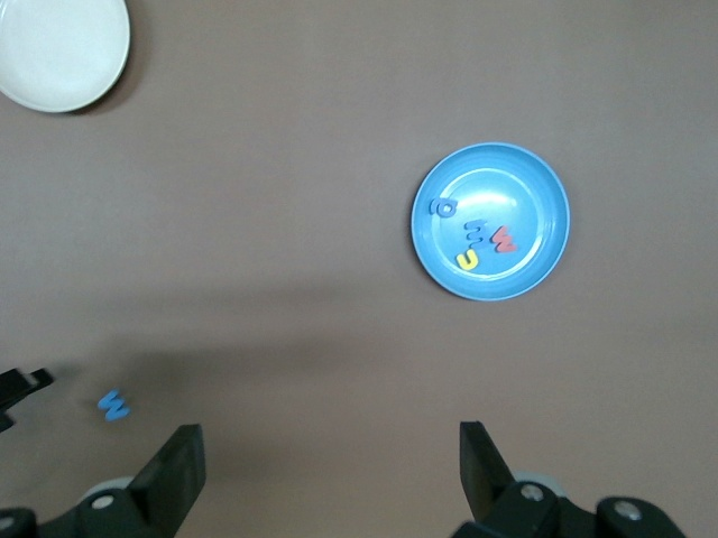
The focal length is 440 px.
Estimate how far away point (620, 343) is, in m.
0.572
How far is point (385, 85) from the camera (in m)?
0.550
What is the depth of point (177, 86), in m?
0.558
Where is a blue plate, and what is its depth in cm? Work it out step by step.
Pixel: (489, 213)
Edge pixels: (412, 221), (569, 221)
Size in the image = 569 - 412 = 157 px
Physical size ≈ 19.4 cm
Distance from the camera = focal length * physical size / size in the image = 440 * 19.4 / 157 = 54.4 cm
